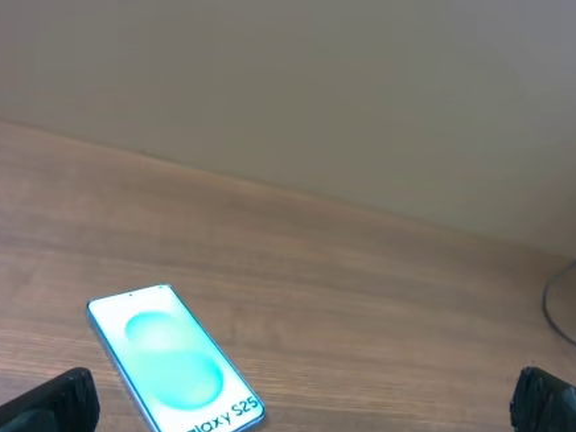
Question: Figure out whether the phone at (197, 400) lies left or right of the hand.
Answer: left

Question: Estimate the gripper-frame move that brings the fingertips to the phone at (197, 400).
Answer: 72 millimeters to the left; 146 millimeters down; 133 millimeters forward

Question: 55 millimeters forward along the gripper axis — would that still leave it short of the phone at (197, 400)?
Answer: yes

